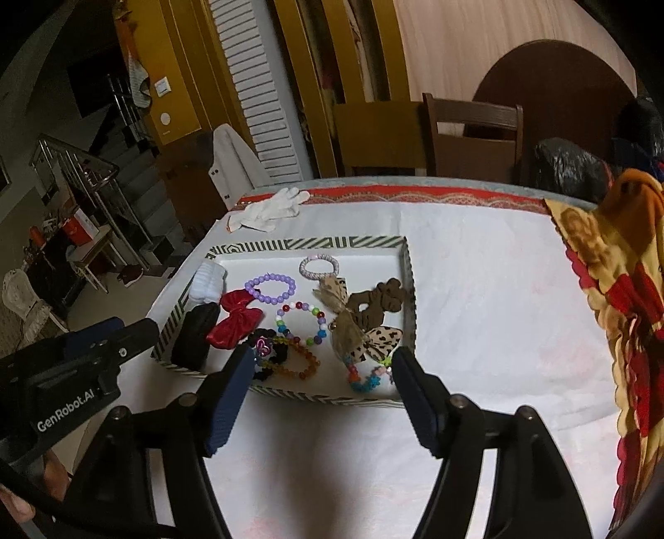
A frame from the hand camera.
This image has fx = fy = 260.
Input: how far past the spot at (x=312, y=329) is the spot at (x=158, y=163), depth-wise
Output: 616 millimetres
Input: From this vantage point, how far off is the spot at (x=264, y=184)?
Output: 1006 millimetres
Input: Please determine whether the spot at (x=208, y=238) is closer to the camera than the spot at (x=201, y=445). (yes/no)
Output: No
Input: Is the spot at (x=428, y=308) nearer the camera than the spot at (x=288, y=496), or is it the reverse?
Output: The spot at (x=288, y=496)
Input: Estimate the distance that separates the spot at (x=208, y=238) and the spot at (x=312, y=329).
Output: 360 millimetres
Input: Let me check the distance from the spot at (x=428, y=308) to the spot at (x=288, y=496).
Output: 268 millimetres
Input: I'd like to know the distance between the spot at (x=264, y=184) and the spot at (x=158, y=163).
Output: 558 millimetres
